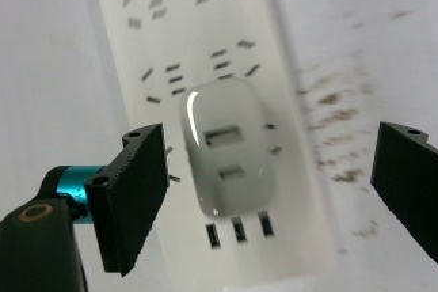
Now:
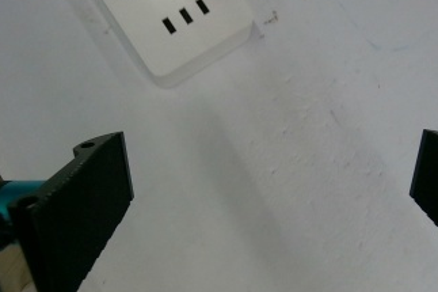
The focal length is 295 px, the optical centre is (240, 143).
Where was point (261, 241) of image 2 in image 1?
out of view
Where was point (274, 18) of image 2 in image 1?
[370, 231]
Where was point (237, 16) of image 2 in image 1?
[310, 257]
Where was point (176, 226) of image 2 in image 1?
out of view
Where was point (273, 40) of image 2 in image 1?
[357, 261]
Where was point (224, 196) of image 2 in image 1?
out of view
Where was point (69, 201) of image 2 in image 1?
on the gripper
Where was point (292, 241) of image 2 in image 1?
out of view
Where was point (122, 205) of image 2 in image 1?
on the gripper
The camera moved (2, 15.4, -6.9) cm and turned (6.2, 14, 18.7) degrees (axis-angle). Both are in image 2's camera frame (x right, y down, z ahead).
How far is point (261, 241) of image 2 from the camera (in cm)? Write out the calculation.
Same point in image 1: out of view, so can't triangulate
Estimated depth ≈ 22.8 cm
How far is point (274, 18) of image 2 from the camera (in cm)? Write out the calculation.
Same point in image 1: (370, 231)
Lens distortion: small
With the camera's turn undone = (370, 231) rotated by (-6.2, -14, -18.7) degrees = (319, 224)
Parallax in y = 224 - 18 = 206 px
Pixels from centre = 224 - 143 = 81 px
Depth = (focal length · move down - pixels from centre · move ahead) / parallax = (295 · 15.4 - 81 · (-6.9)) / 206 = (4543 - (-558.9)) / 206 = 5101.9 / 206 = 24.8 cm
